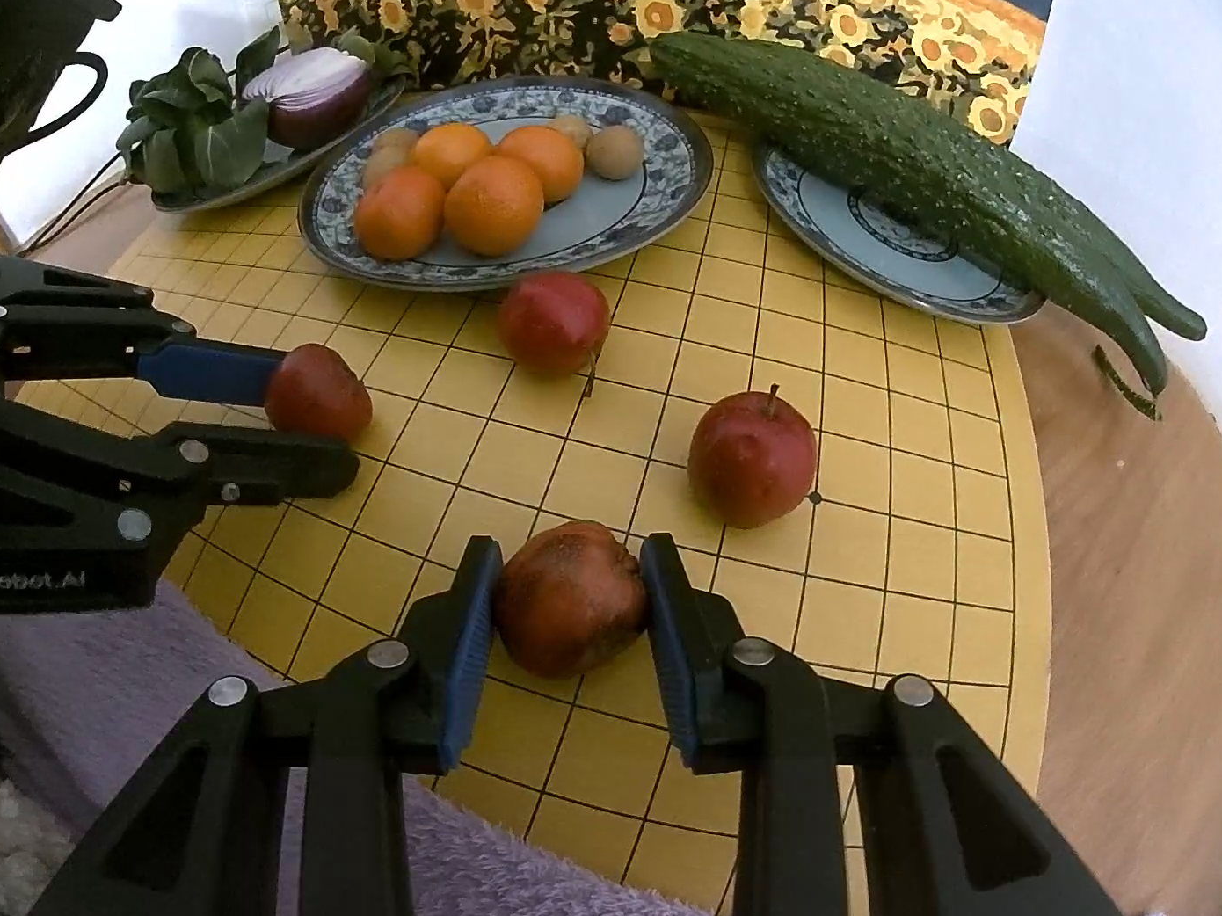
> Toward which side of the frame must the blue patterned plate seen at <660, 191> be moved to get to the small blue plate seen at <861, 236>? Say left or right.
right
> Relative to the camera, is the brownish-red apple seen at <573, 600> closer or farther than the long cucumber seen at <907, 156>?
closer
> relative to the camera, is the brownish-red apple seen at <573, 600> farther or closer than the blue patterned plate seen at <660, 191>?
closer
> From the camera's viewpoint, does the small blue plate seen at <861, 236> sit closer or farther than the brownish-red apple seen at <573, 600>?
farther
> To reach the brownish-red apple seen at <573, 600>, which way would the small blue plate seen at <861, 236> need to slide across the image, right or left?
left
